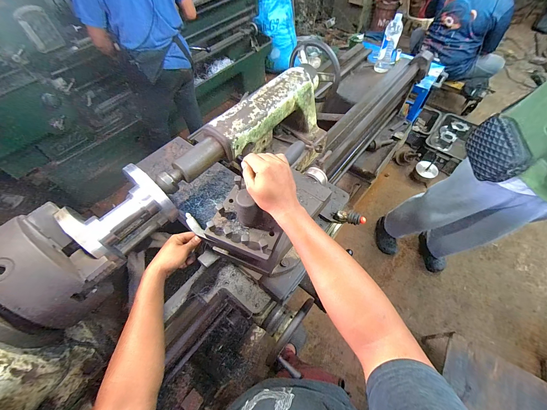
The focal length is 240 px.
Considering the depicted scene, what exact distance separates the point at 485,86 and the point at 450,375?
2249 millimetres

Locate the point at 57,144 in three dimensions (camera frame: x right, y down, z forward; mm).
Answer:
(-1419, -396, 1555)

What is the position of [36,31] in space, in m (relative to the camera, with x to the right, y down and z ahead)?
(-1.207, -0.883, 1.204)

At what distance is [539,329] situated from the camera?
4.460 feet

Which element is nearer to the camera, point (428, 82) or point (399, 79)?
point (399, 79)

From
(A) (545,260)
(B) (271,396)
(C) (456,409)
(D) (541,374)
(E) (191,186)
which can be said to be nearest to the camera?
(C) (456,409)

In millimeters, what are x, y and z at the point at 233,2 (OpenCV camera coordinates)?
(-338, -1719, 2006)

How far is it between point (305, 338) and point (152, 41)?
1775 mm

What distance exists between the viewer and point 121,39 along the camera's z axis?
1146 mm

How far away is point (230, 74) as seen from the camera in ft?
7.101

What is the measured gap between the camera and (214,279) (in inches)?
25.99

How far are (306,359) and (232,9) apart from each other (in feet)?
8.867

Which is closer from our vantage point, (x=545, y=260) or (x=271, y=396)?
(x=271, y=396)

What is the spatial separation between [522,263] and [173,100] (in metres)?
2.536

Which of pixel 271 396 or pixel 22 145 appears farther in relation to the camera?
pixel 22 145

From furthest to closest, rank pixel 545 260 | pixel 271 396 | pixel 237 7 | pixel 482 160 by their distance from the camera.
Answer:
1. pixel 237 7
2. pixel 545 260
3. pixel 482 160
4. pixel 271 396

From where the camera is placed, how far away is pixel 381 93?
119.9 centimetres

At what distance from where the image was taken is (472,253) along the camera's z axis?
5.344 feet

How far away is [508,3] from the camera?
1719 mm

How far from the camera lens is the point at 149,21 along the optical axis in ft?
3.618

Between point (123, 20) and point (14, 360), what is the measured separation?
1312 mm

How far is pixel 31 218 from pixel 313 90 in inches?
32.37

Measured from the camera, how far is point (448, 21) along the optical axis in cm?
190.9
